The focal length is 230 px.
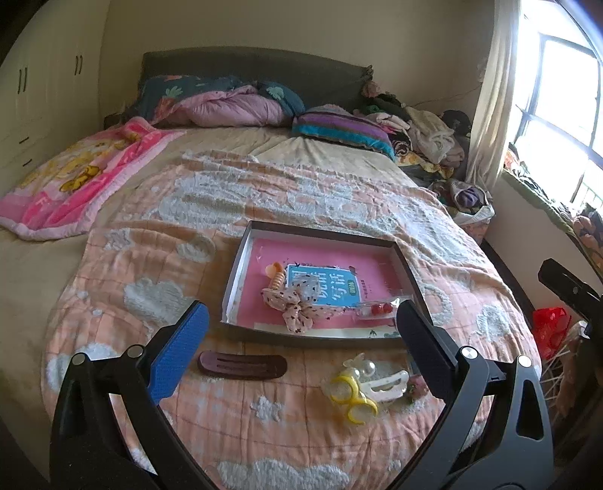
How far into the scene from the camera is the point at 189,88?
0.966 meters

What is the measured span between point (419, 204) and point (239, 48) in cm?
201.4

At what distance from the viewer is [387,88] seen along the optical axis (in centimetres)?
180.6

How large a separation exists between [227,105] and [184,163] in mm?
650

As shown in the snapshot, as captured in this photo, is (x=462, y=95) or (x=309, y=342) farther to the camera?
(x=462, y=95)

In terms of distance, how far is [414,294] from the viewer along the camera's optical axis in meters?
0.361

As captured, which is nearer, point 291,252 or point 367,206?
point 291,252

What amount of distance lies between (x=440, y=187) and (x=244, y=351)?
177.9 centimetres

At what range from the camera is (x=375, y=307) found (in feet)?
1.063

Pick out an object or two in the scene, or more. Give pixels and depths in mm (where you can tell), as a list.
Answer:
- dotted bow (297, 307): 299 mm
- bed (158, 264): 337 mm
- orange spiral hair tie (277, 277)
- dark brown hair clip (243, 365): 245 mm
- pink-and-blue booklet (324, 288)

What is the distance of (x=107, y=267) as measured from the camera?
0.990 ft

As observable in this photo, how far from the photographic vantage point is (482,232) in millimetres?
1319

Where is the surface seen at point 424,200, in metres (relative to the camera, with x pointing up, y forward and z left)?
(0.149, 0.781, -0.468)

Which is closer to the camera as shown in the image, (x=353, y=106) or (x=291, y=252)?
(x=291, y=252)

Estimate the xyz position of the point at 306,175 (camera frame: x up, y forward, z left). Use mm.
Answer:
(209, 738, -20)

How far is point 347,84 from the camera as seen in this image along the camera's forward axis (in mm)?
1706

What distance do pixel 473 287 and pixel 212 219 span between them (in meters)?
0.627

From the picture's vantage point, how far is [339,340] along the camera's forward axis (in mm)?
263
